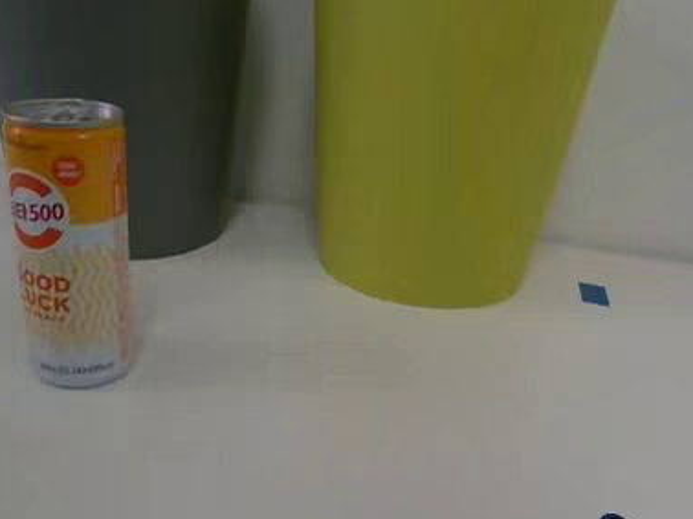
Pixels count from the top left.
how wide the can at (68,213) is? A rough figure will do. 5 cm
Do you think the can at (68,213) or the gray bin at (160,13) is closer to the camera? The can
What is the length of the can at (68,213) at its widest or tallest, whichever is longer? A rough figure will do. 14 cm
